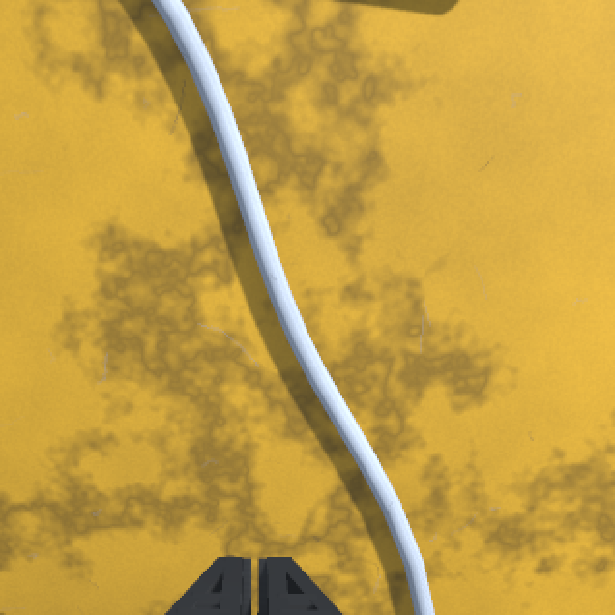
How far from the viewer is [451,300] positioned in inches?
7.05

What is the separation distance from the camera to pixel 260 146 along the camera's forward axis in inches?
6.62

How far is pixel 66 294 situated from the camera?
17.3 centimetres

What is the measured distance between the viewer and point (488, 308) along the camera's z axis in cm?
18.0

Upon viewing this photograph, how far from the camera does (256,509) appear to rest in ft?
0.621

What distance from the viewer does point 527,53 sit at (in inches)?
6.58

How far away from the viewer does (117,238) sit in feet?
0.560

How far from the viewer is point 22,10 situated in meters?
0.159
